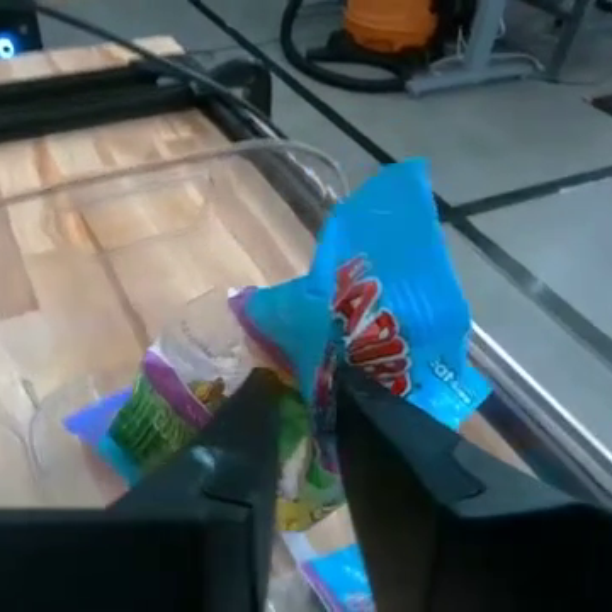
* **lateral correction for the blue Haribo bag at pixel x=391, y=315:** right
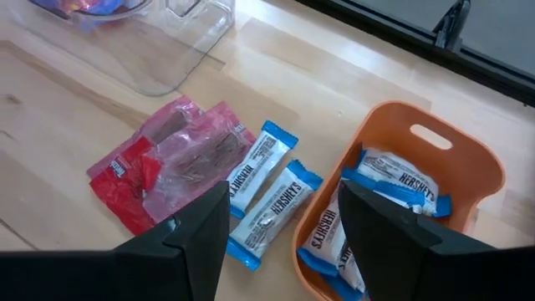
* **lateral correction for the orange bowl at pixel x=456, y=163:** right
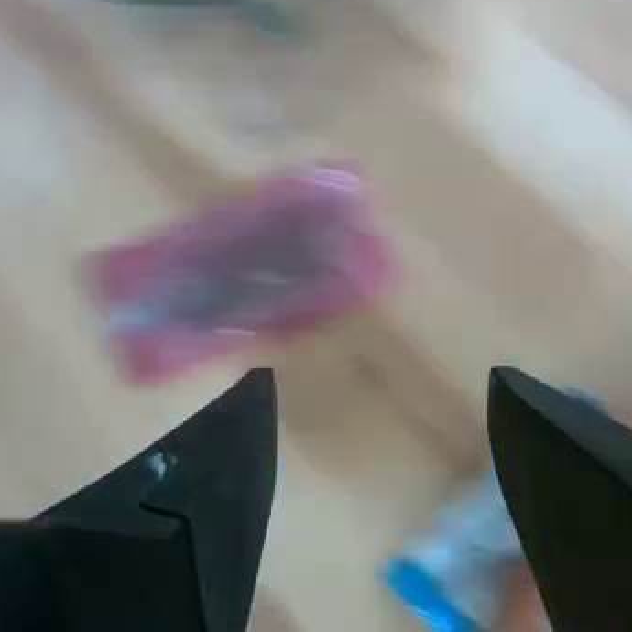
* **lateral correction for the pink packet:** left
